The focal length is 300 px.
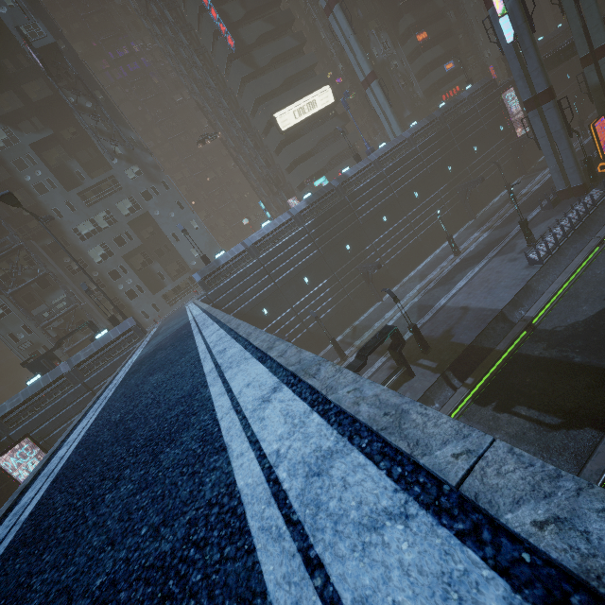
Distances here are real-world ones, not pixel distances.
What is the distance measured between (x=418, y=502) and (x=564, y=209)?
122ft

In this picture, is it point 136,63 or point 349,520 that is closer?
point 349,520

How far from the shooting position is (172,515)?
2146 millimetres

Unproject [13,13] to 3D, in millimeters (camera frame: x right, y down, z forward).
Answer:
(-29476, -29476, 30875)

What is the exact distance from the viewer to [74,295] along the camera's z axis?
3484cm

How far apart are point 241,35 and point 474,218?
38.8m

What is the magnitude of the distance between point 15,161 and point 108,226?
35.8 feet

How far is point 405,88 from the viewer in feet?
160

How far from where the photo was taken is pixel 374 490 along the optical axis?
1.44 meters

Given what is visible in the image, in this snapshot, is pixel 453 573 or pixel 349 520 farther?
pixel 349 520

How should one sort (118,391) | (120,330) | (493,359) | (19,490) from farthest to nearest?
(120,330) > (493,359) > (118,391) > (19,490)

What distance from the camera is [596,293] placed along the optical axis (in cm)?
1909

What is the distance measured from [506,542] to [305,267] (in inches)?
1214

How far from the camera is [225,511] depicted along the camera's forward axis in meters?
1.87

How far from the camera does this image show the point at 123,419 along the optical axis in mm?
5375

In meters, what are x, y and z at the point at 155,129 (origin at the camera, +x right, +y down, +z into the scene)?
(-29.54, -34.85, 60.78)

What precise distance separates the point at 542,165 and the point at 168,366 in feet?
178

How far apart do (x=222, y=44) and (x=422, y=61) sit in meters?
31.8

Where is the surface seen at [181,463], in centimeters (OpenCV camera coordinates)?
(-109, 145, 273)

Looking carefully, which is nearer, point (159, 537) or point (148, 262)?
point (159, 537)

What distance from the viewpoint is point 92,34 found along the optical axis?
183 feet

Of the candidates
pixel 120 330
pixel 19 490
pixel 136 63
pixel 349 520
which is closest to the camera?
pixel 349 520

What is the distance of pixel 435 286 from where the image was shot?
98.4ft
